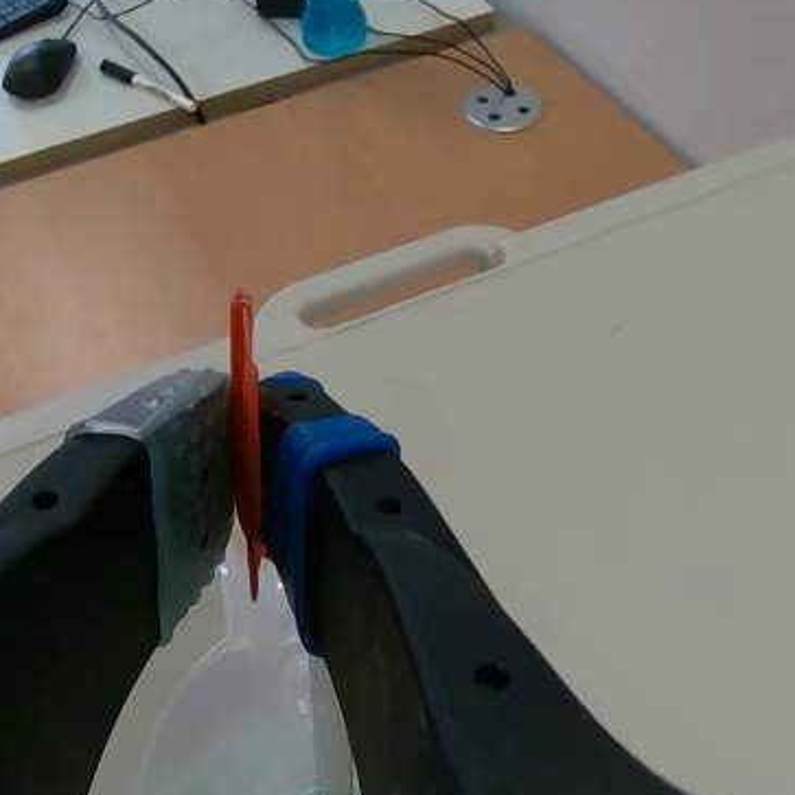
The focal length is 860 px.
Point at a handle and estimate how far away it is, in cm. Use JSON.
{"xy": [471, 246], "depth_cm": 42.2}
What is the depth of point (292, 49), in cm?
90.8
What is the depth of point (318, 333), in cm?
38.6
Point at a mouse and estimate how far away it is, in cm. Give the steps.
Position in the image: (38, 71)
Edge pixels: (5, 70), (71, 70)
Size in the image = 71 − 5 = 66 px
True size ≈ 6.6 cm
Distance = focal length × true size ÷ size in the image = 860 × 6.6 ÷ 66 = 86.0 cm
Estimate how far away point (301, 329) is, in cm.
39.0
